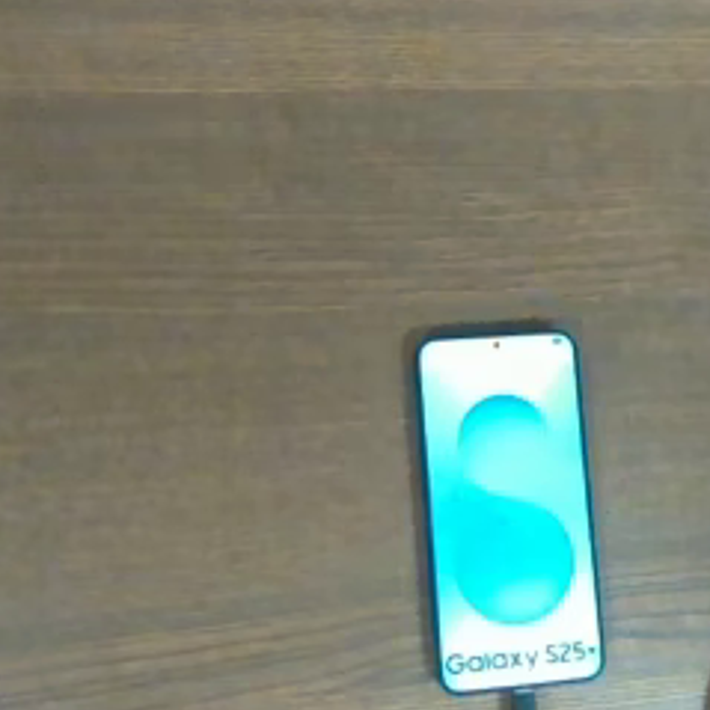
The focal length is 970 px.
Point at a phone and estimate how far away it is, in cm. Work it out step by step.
Position in the image: (494, 378)
Edges: (496, 335), (522, 684)
Span in the image = sqrt((522 - 496)^2 + (684 - 335)^2) = 350 px
Actual span ≈ 15.7 cm
Distance = focal length * actual span / span in the image = 970 * 15.7 / 350 = 43.5 cm
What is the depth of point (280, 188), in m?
0.449
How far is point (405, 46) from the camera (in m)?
0.468
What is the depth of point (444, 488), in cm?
43.4
